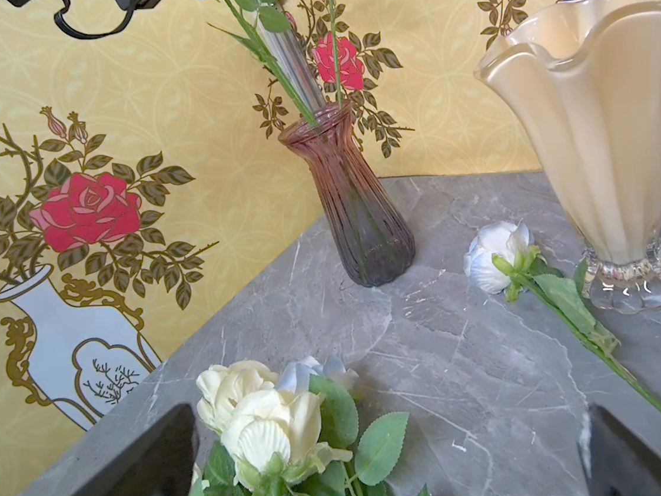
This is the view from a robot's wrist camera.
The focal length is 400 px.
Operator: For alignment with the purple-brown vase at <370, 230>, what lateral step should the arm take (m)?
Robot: Left 0.016 meters
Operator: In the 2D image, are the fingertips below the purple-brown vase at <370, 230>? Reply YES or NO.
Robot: YES
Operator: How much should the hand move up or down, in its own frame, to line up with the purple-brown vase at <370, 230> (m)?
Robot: Down 0.167 meters
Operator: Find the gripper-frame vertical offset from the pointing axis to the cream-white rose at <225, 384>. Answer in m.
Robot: Down 0.199 meters
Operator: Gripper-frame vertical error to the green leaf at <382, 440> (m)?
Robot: Down 0.200 meters
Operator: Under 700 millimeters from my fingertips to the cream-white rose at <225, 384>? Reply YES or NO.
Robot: YES
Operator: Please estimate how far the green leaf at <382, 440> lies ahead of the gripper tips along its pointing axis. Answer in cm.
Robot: 13.1 centimeters
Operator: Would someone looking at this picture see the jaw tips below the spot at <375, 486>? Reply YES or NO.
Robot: NO
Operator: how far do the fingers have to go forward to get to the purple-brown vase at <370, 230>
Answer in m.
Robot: 0.366 meters
